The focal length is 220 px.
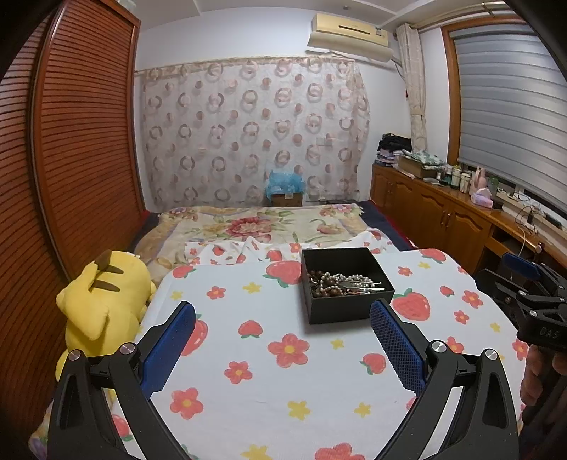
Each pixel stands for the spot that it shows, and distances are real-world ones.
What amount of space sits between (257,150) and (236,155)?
21.4 centimetres

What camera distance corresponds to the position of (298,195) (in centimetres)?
201.8

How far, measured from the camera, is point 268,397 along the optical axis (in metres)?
0.207

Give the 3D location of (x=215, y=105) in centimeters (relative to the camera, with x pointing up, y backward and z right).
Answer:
(126.9, -168.7, -63.3)

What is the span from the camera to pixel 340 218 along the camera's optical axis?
1.359 metres

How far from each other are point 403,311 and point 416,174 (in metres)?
1.659

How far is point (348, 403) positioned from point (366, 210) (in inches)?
55.77

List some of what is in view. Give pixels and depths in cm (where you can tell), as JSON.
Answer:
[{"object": "black box", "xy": [346, 285], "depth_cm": 35.0}, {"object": "yellow plush toy", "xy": [103, 304], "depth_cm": 39.6}, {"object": "bed", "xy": [248, 223], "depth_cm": 129.4}, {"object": "slatted wooden wardrobe", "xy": [78, 142]}, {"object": "white cloth", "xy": [269, 368], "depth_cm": 24.5}]

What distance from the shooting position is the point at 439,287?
359 mm

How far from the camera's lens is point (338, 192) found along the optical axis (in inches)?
87.48

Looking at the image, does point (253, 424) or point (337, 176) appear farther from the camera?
point (337, 176)

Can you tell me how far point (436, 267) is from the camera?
16.36 inches

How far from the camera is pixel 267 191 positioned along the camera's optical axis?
210.6 centimetres

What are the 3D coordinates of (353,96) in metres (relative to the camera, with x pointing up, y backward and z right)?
(1.458, -1.771, 0.703)

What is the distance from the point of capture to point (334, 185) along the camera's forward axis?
2189mm

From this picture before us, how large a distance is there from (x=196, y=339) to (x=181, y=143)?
2.055 metres

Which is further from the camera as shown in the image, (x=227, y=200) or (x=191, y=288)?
(x=227, y=200)

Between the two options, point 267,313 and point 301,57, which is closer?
point 267,313
